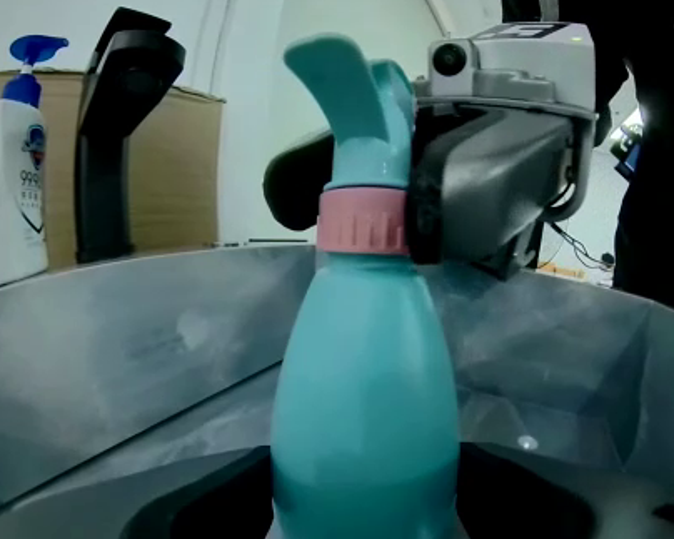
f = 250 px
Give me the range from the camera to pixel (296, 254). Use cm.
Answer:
28.2 centimetres
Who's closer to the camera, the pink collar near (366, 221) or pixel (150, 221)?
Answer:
the pink collar near (366, 221)
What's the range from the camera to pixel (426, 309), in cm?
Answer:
6.4 centimetres
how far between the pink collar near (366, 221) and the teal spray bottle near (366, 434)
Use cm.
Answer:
5.2 centimetres
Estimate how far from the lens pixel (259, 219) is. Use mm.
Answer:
403 millimetres
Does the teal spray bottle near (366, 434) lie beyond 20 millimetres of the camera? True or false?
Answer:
true
